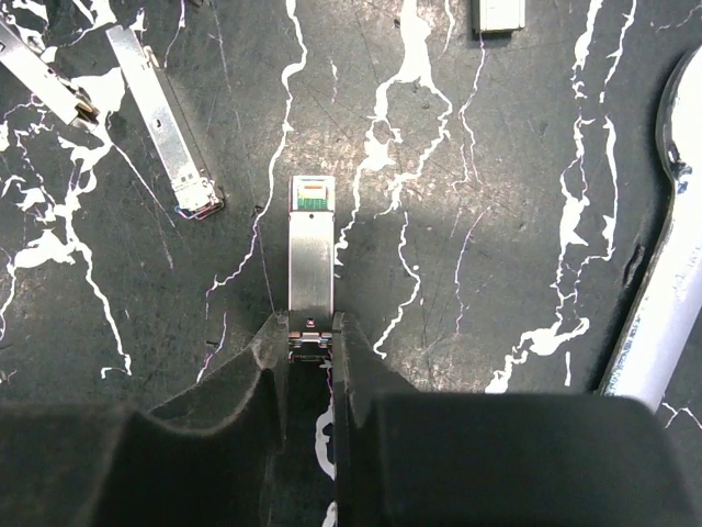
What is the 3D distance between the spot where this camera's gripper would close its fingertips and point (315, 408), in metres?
0.029

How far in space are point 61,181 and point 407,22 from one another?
0.387ft

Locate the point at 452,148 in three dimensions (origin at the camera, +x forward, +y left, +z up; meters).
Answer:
(0.149, -0.032, 0.036)

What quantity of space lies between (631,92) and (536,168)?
3.7 cm

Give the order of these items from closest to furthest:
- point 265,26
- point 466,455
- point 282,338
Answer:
point 466,455
point 282,338
point 265,26

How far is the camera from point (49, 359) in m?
0.151

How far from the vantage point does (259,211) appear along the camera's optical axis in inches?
5.87

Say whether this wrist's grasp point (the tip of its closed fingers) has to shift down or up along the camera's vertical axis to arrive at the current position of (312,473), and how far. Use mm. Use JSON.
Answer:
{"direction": "down", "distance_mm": 51}

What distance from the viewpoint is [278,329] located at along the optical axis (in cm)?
12.6

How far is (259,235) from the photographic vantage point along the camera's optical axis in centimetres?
15.0

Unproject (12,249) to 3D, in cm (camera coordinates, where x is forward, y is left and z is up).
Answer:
(14.7, 10.8, 0.4)

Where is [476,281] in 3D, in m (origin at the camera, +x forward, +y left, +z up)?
(0.153, -0.040, -0.006)

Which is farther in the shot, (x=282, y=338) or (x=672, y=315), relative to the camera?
(x=672, y=315)

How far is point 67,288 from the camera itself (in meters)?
0.149

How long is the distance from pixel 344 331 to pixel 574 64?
0.109 metres

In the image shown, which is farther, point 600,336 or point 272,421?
point 600,336

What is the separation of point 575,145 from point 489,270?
0.154ft

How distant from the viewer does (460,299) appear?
15.4cm

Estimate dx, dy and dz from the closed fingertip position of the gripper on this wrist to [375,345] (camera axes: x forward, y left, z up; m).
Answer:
(0.005, -0.020, -0.007)

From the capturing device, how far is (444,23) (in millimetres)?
146

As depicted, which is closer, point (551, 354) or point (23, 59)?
point (23, 59)

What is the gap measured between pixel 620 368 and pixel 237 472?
13.2 centimetres

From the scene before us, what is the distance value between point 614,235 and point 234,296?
12.3 centimetres

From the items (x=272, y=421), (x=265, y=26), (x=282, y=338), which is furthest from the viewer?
(x=265, y=26)

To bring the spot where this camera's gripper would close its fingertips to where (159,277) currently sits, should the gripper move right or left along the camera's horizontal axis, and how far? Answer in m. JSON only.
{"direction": "left", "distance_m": 0.049}

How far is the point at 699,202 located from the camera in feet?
0.479

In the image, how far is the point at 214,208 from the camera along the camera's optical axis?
14.4cm
